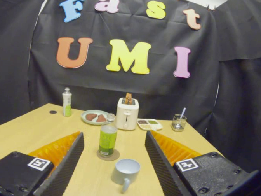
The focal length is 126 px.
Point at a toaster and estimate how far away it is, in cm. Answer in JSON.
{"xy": [127, 113], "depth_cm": 66.4}
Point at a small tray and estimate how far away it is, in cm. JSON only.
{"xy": [149, 124], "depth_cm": 74.4}
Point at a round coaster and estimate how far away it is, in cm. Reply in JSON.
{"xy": [108, 155], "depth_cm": 41.4}
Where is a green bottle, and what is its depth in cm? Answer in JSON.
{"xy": [107, 140], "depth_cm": 40.8}
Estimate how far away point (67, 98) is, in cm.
74.4
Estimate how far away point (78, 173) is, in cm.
28.8
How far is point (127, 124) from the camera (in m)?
0.669
